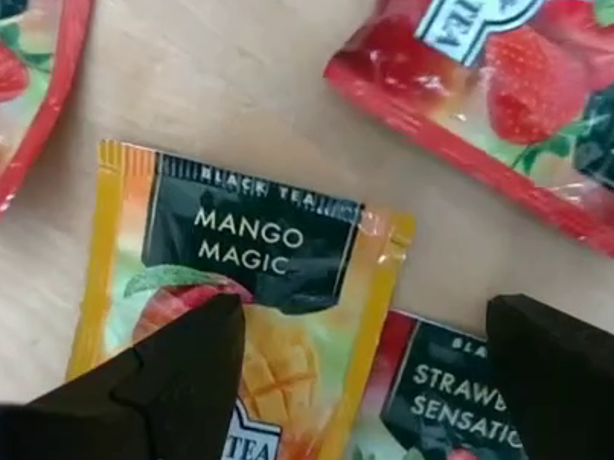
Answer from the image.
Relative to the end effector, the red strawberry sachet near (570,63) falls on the right.
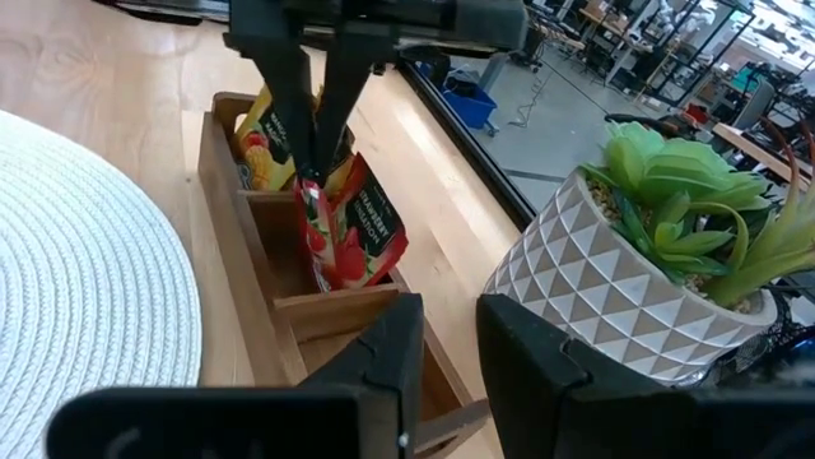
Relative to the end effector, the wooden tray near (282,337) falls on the left.
